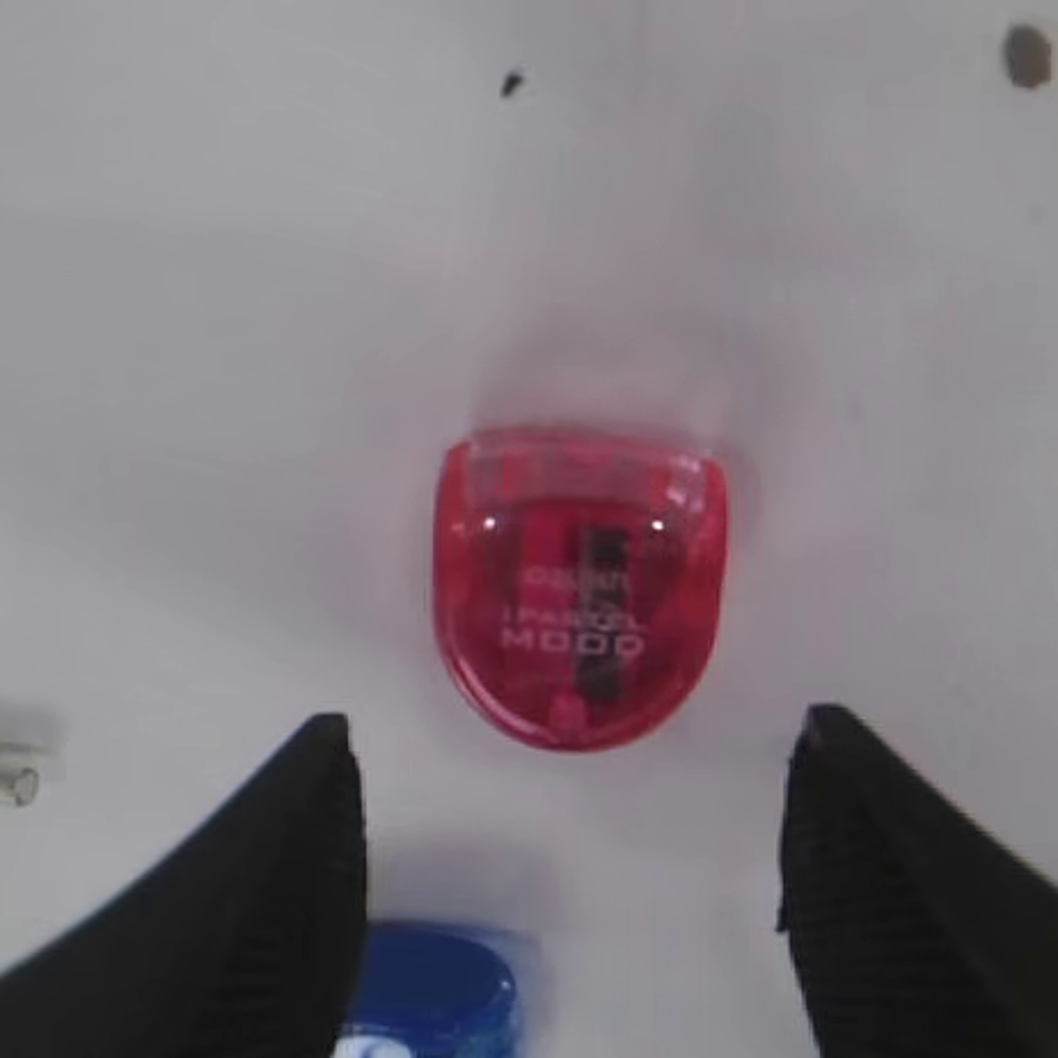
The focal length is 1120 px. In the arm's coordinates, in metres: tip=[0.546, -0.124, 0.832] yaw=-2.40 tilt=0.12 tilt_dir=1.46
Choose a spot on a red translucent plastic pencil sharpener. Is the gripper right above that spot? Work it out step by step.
Red translucent plastic pencil sharpener: pixel (580, 587)
Going straight down, the gripper lands at: (578, 633)
Gap right in the image: about 0.000 m
Gap up in the image: about 0.006 m
Image right, in the arm's axes = (cos(yaw), sin(yaw)) = (cos(-2.40), sin(-2.40)) = (-0.737, -0.675)
Image up, in the arm's axes = (-sin(yaw), cos(yaw)) = (0.675, -0.737)
Move = gap right * image right + gap up * image up = 0.000 * (-0.737, -0.675) + 0.006 * (0.675, -0.737) = (0.004, -0.004) m
New position = tip + move = (0.546, -0.124) + (0.004, -0.004) = (0.550, -0.128) m
Length of the move = sqrt(0.004^2 + (-0.004)^2) = 0.006 m
Lined up (within 0.02 m)? 0.006 < 0.02, so yes
